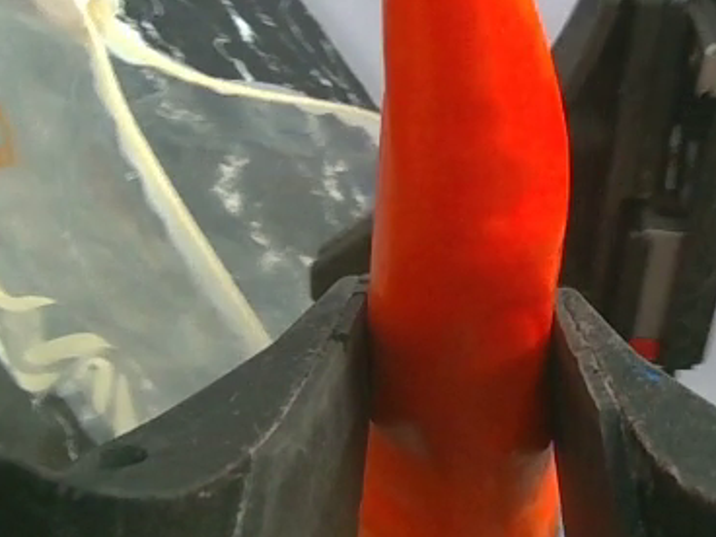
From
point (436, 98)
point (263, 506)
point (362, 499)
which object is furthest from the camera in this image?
point (362, 499)

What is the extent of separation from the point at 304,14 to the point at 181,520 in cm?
77.3

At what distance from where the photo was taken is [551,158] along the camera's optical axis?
0.107m

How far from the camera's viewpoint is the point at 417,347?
0.391 feet

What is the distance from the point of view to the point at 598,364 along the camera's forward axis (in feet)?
0.340

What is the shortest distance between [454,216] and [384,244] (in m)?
0.013

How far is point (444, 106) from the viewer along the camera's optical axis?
100 mm

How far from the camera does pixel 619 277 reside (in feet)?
0.617

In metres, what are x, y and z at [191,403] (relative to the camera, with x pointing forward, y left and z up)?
(0.096, 0.018, -0.015)

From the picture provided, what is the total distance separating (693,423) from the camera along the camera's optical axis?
83 millimetres

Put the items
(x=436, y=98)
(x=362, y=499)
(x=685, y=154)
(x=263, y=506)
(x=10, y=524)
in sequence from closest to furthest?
(x=10, y=524)
(x=263, y=506)
(x=436, y=98)
(x=362, y=499)
(x=685, y=154)

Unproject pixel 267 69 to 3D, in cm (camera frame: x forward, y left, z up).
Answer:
(69.4, 7.2, 16.3)

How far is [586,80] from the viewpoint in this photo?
17.4 cm

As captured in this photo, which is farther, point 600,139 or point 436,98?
point 600,139

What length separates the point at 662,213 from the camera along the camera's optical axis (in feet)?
0.587

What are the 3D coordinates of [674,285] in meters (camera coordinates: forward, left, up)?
(0.181, -0.071, -0.004)

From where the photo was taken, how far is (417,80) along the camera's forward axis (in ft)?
0.329

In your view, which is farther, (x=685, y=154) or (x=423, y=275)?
(x=685, y=154)

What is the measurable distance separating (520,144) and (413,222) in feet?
0.058

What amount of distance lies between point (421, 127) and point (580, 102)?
87 millimetres

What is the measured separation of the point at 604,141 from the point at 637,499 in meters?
0.124

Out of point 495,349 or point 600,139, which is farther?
point 600,139
